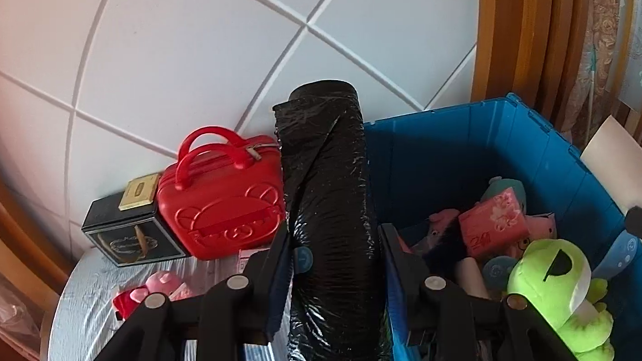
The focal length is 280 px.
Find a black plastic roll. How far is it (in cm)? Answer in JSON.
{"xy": [334, 242], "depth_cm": 9.5}
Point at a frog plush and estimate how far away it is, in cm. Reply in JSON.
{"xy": [557, 292], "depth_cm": 18.3}
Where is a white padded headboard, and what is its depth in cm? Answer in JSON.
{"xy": [243, 10], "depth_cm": 48.2}
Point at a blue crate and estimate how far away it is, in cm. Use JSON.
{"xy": [561, 151], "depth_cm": 36.7}
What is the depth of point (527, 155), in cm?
45.8
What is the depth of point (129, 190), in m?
0.565
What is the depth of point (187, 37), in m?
0.474
